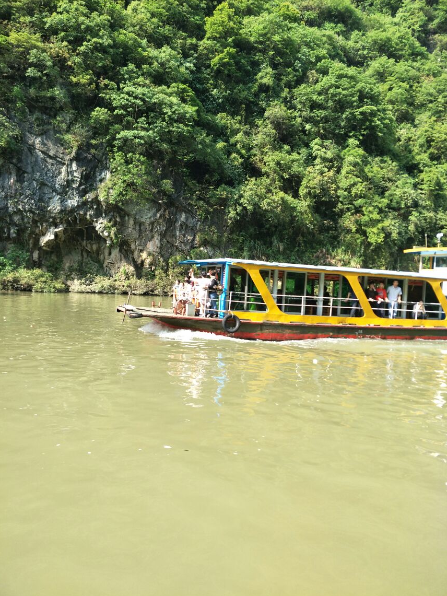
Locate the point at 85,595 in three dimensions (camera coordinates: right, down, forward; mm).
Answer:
(-816, 1759, 2664)

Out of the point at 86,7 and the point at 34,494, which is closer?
the point at 34,494

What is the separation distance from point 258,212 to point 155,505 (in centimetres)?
3164

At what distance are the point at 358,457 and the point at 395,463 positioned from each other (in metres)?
0.38

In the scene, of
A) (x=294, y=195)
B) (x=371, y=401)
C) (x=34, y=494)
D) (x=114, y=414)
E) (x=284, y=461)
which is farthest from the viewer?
(x=294, y=195)

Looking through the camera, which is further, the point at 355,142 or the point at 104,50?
the point at 355,142

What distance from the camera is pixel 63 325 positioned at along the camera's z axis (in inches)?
545

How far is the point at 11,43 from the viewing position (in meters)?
28.3

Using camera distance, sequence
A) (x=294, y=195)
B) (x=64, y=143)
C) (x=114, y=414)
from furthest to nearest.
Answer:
(x=294, y=195) > (x=64, y=143) > (x=114, y=414)

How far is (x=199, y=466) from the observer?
4445mm

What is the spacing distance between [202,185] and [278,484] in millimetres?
31857

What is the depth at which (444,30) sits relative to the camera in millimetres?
68012

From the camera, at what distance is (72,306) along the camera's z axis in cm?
2002

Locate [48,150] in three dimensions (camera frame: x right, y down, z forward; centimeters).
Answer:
(-1164, -978, 2989)

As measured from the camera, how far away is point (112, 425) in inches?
213

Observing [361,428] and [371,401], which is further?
[371,401]

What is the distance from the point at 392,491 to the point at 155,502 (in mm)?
2182

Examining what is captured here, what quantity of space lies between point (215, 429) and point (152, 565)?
8.53 feet

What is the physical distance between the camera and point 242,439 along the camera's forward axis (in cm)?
522

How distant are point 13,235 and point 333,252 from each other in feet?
77.1

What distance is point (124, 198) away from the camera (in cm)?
2976

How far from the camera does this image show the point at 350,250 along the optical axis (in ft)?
117

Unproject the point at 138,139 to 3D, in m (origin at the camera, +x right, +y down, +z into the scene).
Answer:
(-5.58, -10.38, 29.41)
